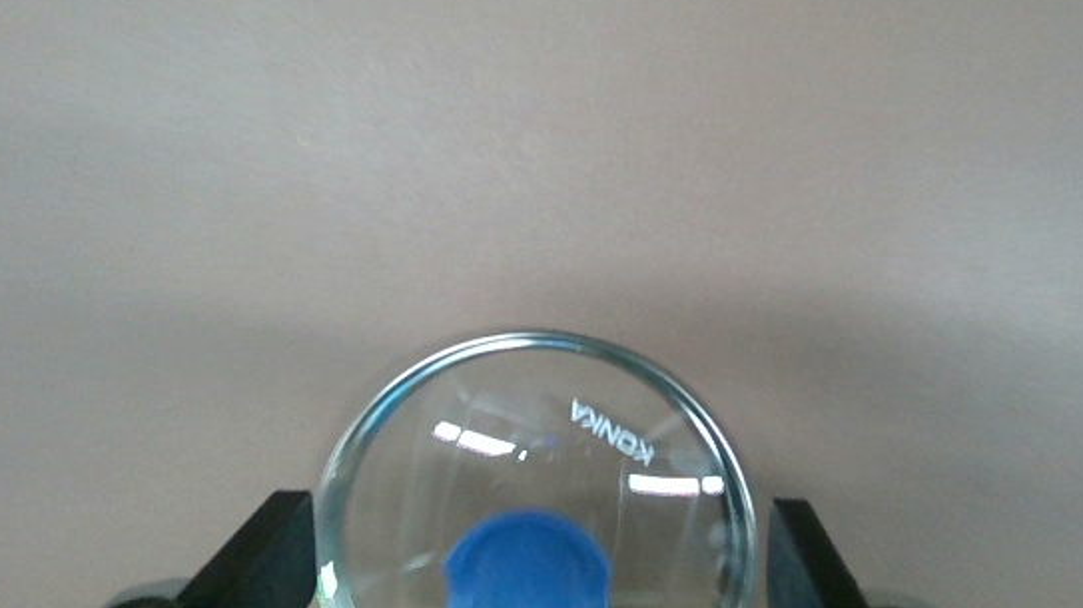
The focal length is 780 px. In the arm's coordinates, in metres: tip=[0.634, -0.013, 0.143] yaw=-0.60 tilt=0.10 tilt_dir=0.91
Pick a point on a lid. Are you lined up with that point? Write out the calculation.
Lid: at (537, 529)
Where the gripper would land: (563, 411)
Error right in the image ≈ -0.007 m
Error up in the image ≈ -0.028 m
Image right, in the arm's axes = (cos(yaw), sin(yaw)) = (cos(-0.60), sin(-0.60)) = (0.825, -0.565)
Image up, in the arm's axes = (-sin(yaw), cos(yaw)) = (0.565, 0.825)
Move = error right × image right + error up × image up = -0.007 × (0.825, -0.565) + (-0.028) × (0.565, 0.825) = (-0.022, -0.019) m
Target = tip + move = (0.634, -0.013) + (-0.022, -0.019) = (0.612, -0.032) m
Length of the move = √((-0.022)² + (-0.019)²) = 0.029 m
Lined up (within 0.02 m)? 0.029 ≥ 0.02, so no
